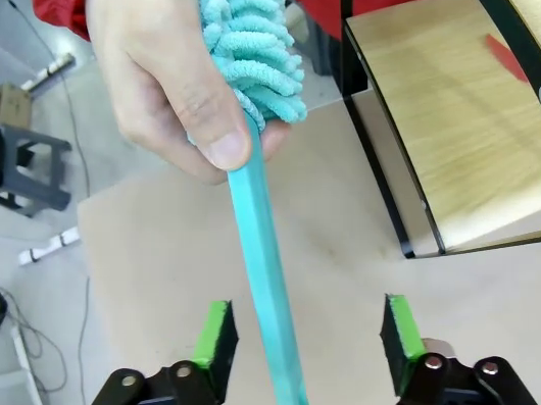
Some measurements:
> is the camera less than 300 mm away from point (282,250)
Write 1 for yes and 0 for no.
0
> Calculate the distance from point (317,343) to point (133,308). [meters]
Estimated: 0.236 m.
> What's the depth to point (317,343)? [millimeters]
Maybe 392 mm.
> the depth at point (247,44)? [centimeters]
It's 14.1 cm away.
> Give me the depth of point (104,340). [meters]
Looks like 1.387 m.
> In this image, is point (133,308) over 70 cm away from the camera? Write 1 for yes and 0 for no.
0
